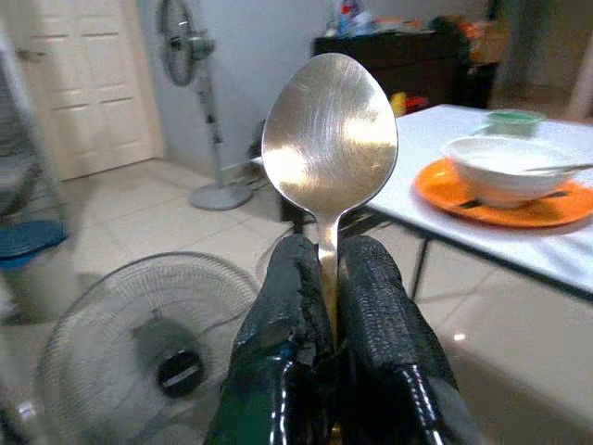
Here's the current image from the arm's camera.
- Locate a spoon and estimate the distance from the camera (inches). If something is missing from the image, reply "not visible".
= (330, 139), 5 in
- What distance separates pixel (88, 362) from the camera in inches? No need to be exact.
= 26
